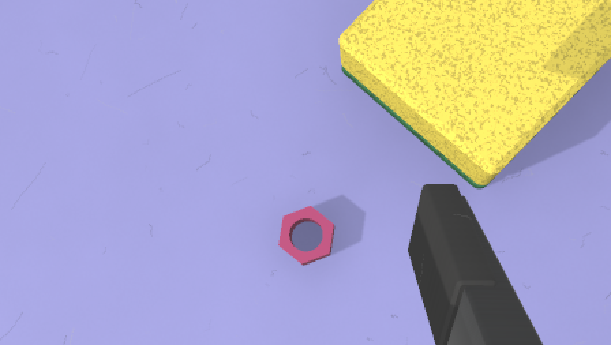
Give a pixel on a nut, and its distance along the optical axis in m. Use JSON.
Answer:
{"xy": [293, 222], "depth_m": 0.246}

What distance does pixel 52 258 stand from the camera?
258mm

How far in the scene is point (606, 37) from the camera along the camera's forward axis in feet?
0.746

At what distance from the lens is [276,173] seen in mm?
258

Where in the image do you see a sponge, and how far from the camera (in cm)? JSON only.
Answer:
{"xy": [520, 4], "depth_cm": 23.1}

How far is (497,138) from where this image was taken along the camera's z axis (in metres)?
0.225

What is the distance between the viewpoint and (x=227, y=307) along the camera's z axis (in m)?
0.251

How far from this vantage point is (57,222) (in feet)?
0.854

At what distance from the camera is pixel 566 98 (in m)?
0.226

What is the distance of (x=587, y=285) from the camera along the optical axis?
0.244 m
